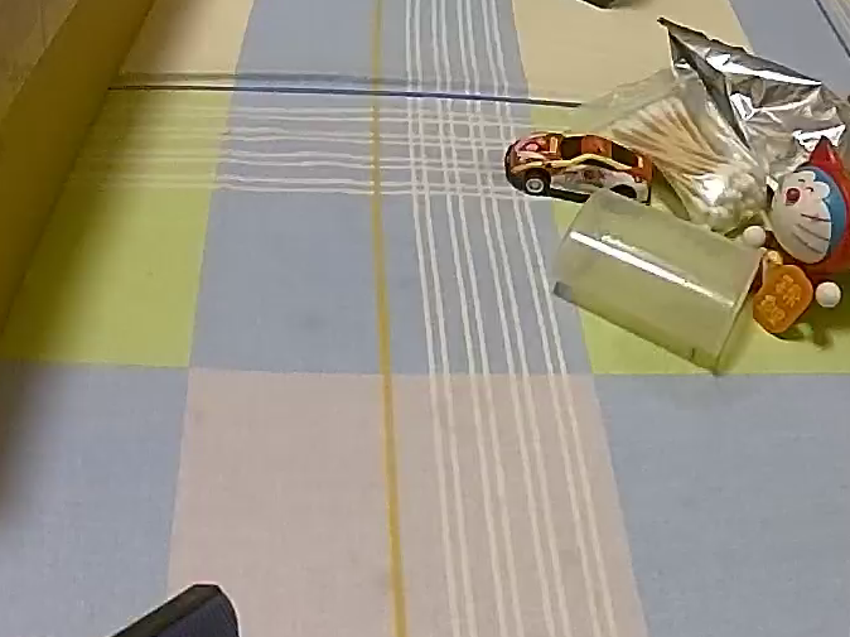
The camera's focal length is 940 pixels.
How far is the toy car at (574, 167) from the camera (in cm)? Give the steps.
True size ≈ 6.6 cm
Edge pixels: (503, 162), (655, 174)
Size in pixels = √((655 - 503)² + (174 - 162)²) = 152 px
Distance = focal length × true size / size in pixels = 940 × 6.6 / 152 = 40.8 cm
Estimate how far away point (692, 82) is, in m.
0.444
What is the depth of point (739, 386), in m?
0.355
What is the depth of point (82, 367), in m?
0.298
